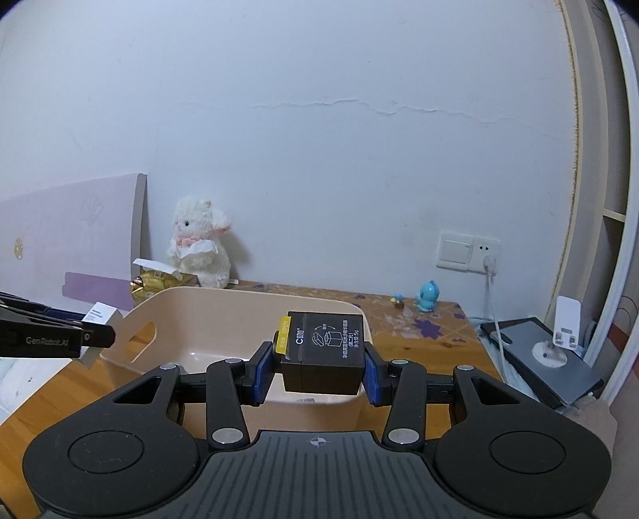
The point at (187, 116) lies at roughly 62.2 cm from the camera.
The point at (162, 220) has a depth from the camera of 72.9 cm.
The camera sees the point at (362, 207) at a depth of 66.3 cm.
